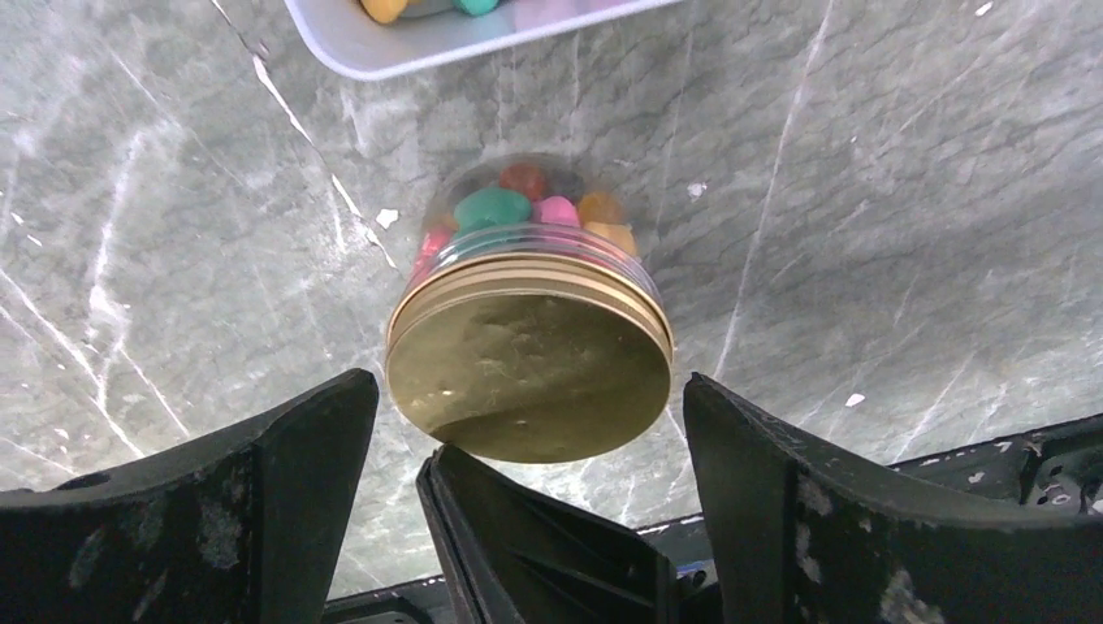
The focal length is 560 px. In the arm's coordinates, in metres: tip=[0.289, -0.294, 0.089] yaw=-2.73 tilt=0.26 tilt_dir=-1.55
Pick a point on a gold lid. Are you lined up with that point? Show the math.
Gold lid: at (530, 345)
Spot straight below the gripper: (526, 374)
Gap right in the picture ≈ 0.001 m
Gap up in the picture ≈ 0.010 m
Picture right, in the arm's axes = (cos(yaw), sin(yaw)) = (cos(-2.73), sin(-2.73)) = (-0.916, -0.400)
Picture up, in the arm's axes = (-sin(yaw), cos(yaw)) = (0.400, -0.916)
Move = gap right · picture right + gap up · picture up = 0.001 · (-0.916, -0.400) + 0.010 · (0.400, -0.916) = (0.003, -0.010) m
Target = tip + move = (0.289, -0.294) + (0.003, -0.010) = (0.292, -0.304) m
Length of the move = √(0.003² + (-0.010)²) = 0.010 m
Lined up (within 0.02 m)? 0.010 < 0.02, so yes
